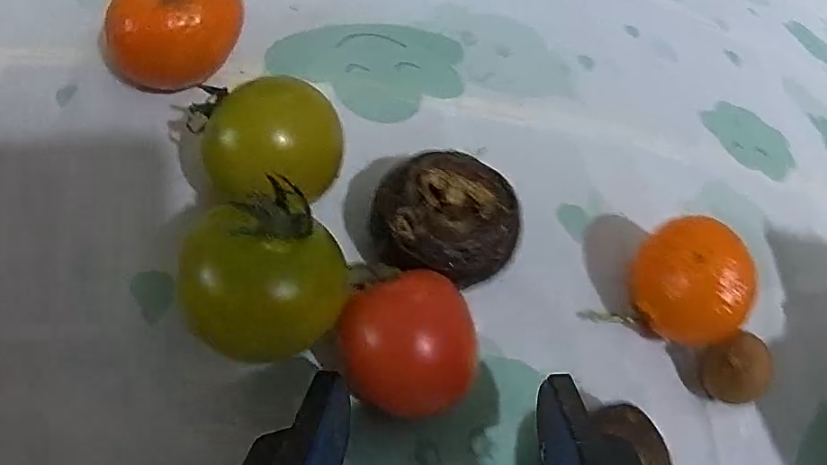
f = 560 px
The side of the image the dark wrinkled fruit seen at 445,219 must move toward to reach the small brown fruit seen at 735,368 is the right.
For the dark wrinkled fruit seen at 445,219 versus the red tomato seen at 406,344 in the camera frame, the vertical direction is up.
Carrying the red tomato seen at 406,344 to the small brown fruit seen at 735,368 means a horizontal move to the right in the frame.
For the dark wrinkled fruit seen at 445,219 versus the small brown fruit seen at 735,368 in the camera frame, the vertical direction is up.
